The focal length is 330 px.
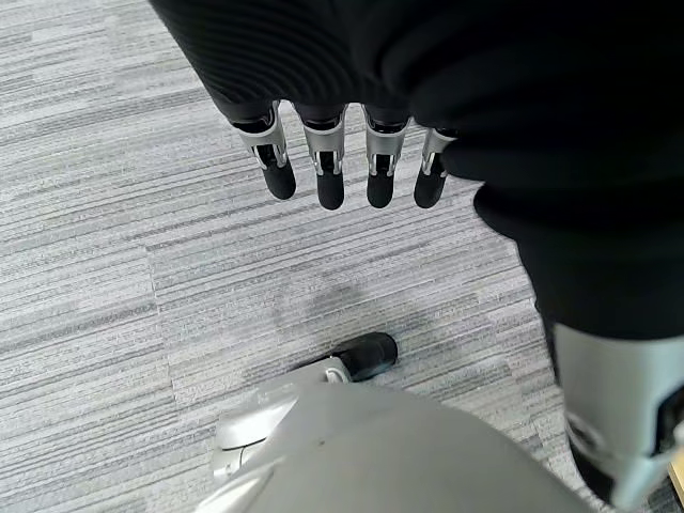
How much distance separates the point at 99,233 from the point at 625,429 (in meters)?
0.692

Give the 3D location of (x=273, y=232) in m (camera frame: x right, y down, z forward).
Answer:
(-0.134, -0.076, 0.585)

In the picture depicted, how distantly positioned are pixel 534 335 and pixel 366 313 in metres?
0.295

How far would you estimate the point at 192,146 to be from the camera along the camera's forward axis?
0.610 metres

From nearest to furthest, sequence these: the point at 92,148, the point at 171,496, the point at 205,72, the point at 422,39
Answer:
the point at 422,39 < the point at 205,72 < the point at 171,496 < the point at 92,148

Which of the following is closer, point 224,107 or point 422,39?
point 422,39

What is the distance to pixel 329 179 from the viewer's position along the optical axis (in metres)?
0.181

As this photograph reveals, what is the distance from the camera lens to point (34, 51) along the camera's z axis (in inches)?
24.87

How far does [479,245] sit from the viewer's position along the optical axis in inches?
24.04

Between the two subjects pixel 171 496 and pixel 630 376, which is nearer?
pixel 630 376

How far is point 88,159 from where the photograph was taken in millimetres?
590

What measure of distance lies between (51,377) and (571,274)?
2.242ft

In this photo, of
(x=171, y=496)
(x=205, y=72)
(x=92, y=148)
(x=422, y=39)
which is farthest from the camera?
(x=92, y=148)

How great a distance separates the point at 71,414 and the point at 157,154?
44.2 cm

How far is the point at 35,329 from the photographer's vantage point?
522 millimetres

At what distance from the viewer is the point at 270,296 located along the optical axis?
56.0cm

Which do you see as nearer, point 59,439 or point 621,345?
point 621,345

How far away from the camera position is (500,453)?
0.129 m

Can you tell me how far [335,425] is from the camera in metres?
0.164

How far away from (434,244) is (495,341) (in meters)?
0.197

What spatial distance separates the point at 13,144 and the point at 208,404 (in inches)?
22.73

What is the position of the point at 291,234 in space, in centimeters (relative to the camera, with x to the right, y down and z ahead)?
(-10.3, -7.3, 58.8)

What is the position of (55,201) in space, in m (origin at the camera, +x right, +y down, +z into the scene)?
(-0.500, -0.127, 0.569)
